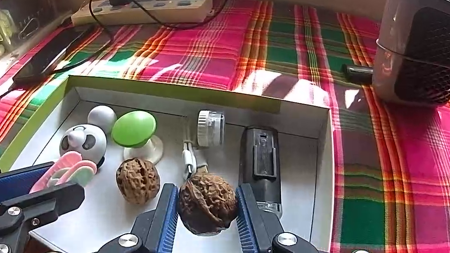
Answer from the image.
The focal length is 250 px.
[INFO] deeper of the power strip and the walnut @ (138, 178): The power strip
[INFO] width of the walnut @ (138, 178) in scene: 29 mm
